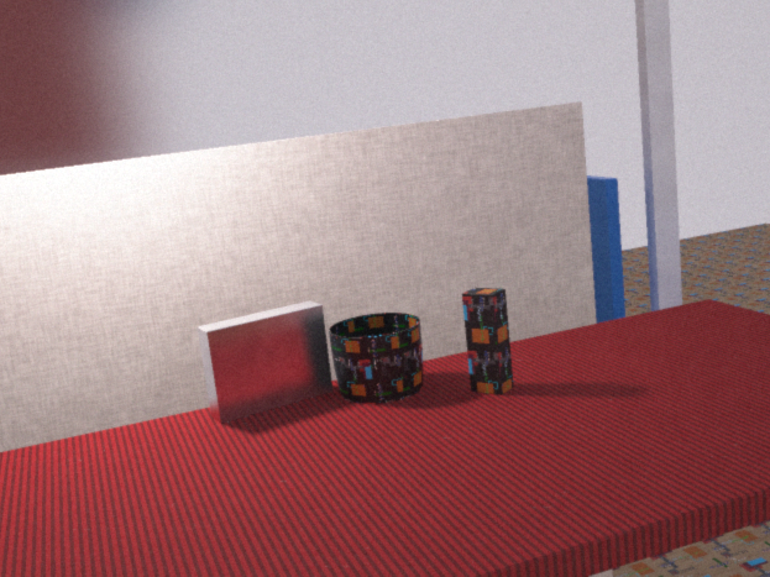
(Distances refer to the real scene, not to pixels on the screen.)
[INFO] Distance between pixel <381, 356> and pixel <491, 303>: 0.15 m
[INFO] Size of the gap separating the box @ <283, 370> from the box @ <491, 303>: 0.18 m
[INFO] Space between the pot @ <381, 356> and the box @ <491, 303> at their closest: 0.06 m
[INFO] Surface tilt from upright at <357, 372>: 3°
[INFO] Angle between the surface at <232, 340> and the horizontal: 90°
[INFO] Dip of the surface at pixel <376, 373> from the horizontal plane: 87°
